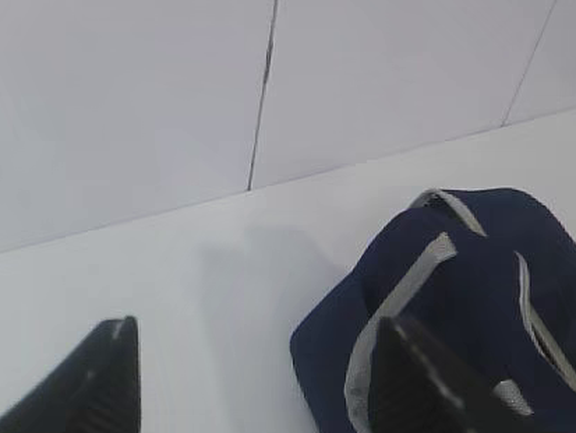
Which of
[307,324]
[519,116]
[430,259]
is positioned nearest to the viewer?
[430,259]

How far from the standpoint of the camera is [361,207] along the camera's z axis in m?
0.817

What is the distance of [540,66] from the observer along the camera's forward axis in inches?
37.69

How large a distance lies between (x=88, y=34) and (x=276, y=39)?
7.63 inches

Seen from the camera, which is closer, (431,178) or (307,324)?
(307,324)

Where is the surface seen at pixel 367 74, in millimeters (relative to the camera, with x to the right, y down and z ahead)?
(89, -160, 774)

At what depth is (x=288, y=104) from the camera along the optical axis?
0.736 m

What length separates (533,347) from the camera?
39.6 cm

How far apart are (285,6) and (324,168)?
0.250 metres

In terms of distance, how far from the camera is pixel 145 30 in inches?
22.67

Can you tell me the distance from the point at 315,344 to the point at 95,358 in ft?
1.520

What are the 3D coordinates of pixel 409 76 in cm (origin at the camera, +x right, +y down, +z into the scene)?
(14.3, -16.6, 81.6)

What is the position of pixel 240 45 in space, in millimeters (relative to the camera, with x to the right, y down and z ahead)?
(-45, -163, 645)

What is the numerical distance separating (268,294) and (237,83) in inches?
8.34

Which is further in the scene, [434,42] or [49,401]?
[434,42]

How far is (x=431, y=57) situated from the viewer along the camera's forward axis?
32.19 inches

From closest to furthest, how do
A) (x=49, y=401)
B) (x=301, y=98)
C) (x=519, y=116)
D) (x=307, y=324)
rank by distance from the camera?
(x=49, y=401), (x=307, y=324), (x=301, y=98), (x=519, y=116)

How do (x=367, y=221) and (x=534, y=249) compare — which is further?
(x=367, y=221)

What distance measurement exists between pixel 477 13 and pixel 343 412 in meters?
0.517

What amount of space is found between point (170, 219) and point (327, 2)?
280 millimetres

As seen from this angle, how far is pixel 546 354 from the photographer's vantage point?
45.3 centimetres

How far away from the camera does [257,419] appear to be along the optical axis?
22.78 inches

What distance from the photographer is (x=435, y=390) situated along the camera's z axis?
0.093 meters
